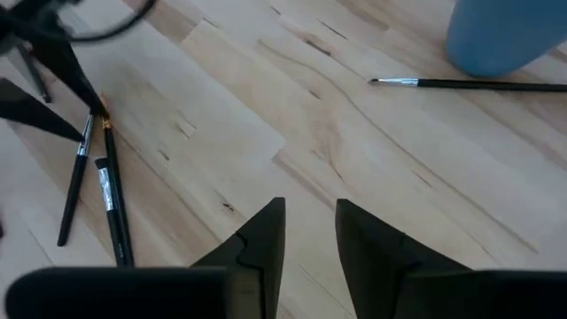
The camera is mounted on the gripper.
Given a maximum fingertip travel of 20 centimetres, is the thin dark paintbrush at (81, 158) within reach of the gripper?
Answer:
no
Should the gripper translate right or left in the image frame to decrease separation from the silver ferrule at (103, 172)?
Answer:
left
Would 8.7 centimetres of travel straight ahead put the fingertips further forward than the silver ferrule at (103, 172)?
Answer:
no
